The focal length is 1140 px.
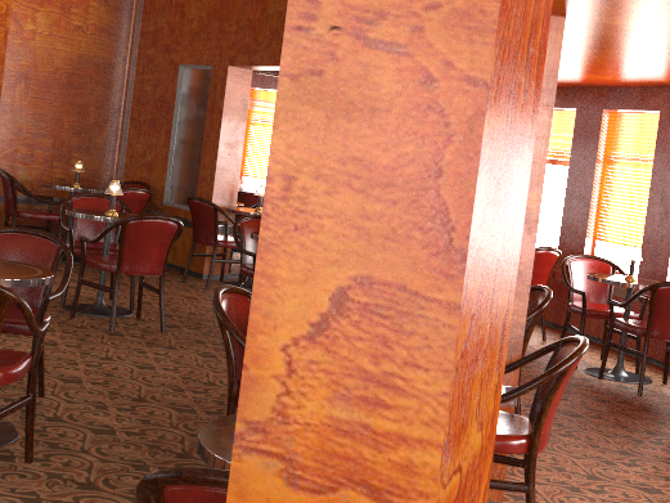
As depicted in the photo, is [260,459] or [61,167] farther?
[61,167]

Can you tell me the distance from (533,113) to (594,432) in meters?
5.15

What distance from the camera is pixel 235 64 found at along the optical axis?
35.0 ft

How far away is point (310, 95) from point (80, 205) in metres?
7.81

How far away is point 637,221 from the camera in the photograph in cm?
970

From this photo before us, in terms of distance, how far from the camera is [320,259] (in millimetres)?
1388

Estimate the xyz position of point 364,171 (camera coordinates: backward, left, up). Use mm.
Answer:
(-1363, -36, 96)

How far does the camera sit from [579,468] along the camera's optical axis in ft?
18.4

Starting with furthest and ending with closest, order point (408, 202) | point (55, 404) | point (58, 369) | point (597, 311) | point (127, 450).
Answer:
point (597, 311)
point (58, 369)
point (55, 404)
point (127, 450)
point (408, 202)

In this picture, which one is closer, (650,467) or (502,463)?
(502,463)

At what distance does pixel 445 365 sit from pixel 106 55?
444 inches

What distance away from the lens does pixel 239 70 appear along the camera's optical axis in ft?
35.7

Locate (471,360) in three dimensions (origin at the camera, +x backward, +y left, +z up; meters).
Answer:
(-1.43, -0.17, -0.14)

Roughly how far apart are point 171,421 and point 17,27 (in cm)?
684

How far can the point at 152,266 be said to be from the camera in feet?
25.7

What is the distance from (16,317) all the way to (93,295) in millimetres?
3867

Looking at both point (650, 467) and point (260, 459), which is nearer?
point (260, 459)

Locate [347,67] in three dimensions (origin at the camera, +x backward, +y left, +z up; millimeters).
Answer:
(-1365, -16, 222)

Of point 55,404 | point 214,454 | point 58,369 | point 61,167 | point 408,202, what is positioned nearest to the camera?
point 408,202

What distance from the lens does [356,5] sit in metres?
1.36

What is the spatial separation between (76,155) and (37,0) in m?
1.65

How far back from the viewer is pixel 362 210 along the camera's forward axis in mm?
1367

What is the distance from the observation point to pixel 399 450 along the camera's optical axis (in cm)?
136
